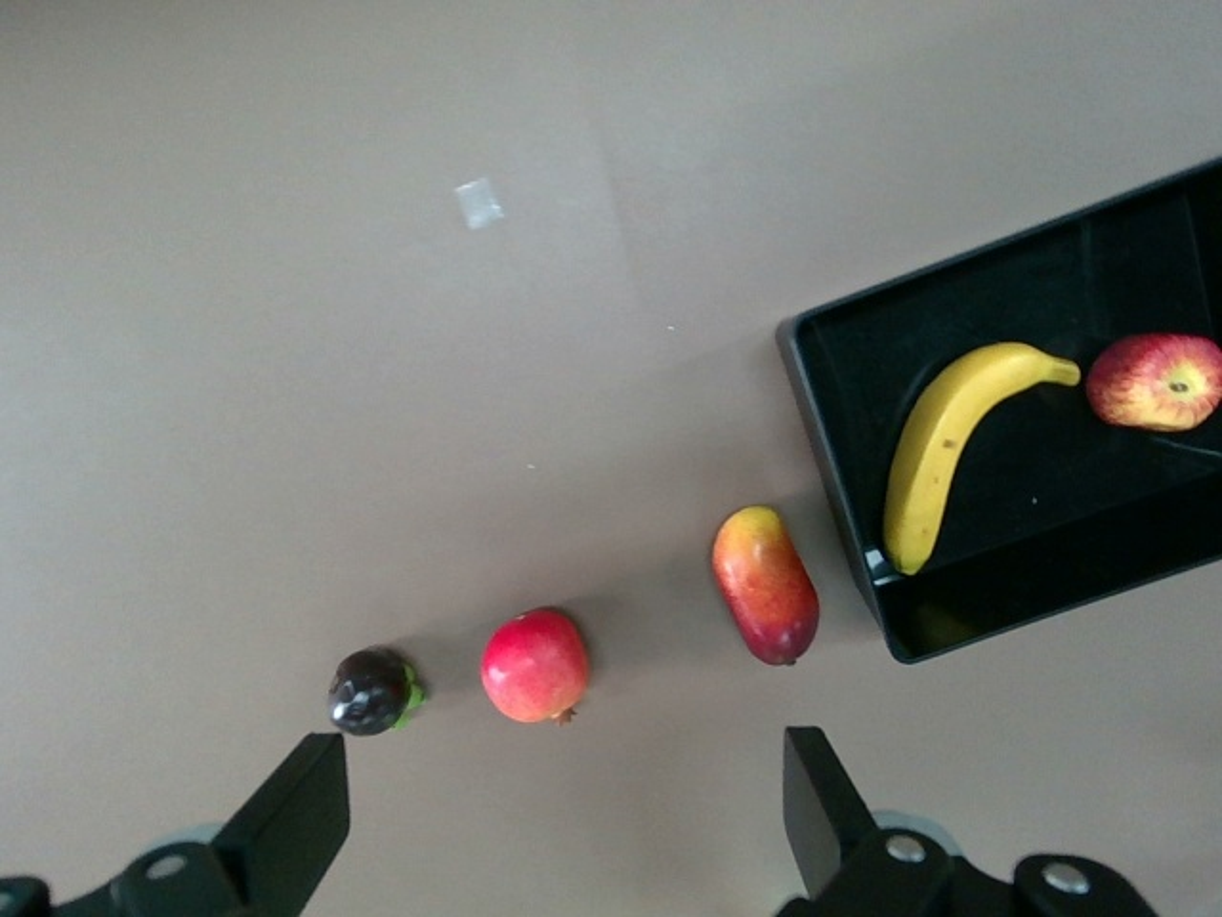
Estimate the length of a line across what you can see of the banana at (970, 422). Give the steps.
Physical span ≈ 16.0 cm
Edges: (884, 525), (1034, 347)
Apparent span = √((1034 - 884)² + (525 - 347)²) = 233 px
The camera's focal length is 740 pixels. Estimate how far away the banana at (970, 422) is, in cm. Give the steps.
Depth = focal length · physical span / apparent span = 740 · 16.0 / 233 = 50.8 cm
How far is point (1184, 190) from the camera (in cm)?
51.3
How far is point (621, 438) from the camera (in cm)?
55.0
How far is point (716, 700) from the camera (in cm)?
59.6
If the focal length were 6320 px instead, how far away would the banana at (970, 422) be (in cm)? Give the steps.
Depth = focal length · physical span / apparent span = 6320 · 16.0 / 233 = 434.0 cm
